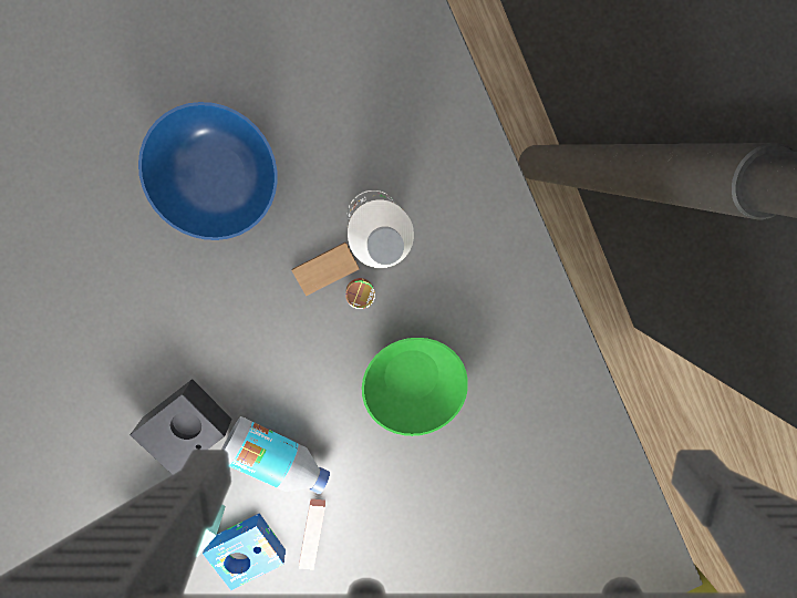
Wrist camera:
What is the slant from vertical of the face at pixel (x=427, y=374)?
Roughly 89 degrees.
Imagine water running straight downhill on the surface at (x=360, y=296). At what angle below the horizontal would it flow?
Roughly 0 degrees.
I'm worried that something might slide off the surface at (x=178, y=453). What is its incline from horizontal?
Roughly 0 degrees.
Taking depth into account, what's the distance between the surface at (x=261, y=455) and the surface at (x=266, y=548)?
Roughly 15.7 cm.
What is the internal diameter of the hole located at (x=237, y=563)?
Roughly 3.5 cm.
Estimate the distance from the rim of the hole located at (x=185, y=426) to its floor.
Roughly 1.0 cm.
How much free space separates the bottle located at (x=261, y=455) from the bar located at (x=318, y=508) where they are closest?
Roughly 3.5 cm.
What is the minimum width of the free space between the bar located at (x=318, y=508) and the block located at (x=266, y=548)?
Roughly 2.1 cm.
